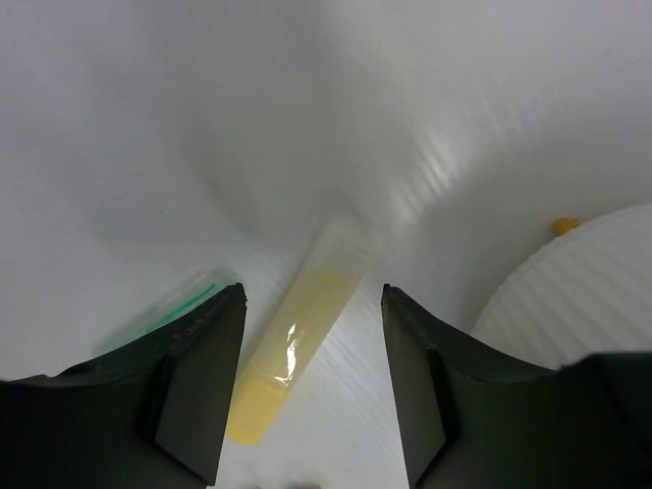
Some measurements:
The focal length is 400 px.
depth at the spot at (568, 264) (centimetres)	13
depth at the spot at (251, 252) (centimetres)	17
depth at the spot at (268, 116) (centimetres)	15
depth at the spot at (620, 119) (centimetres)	15
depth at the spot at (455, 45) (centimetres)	14
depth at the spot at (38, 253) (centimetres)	17
